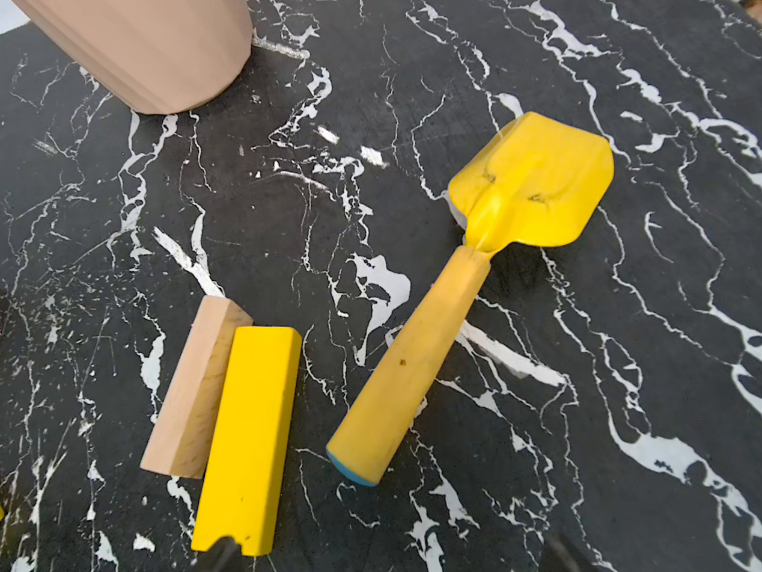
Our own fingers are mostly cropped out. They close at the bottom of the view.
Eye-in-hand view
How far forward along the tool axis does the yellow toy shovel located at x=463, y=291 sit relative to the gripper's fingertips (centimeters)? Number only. 10
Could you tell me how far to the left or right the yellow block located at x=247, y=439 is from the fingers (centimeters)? left: 6
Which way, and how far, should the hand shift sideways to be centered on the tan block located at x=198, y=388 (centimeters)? left: 9
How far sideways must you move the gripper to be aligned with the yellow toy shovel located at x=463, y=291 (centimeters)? right: 3
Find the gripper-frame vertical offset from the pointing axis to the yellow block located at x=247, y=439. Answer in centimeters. down: 3
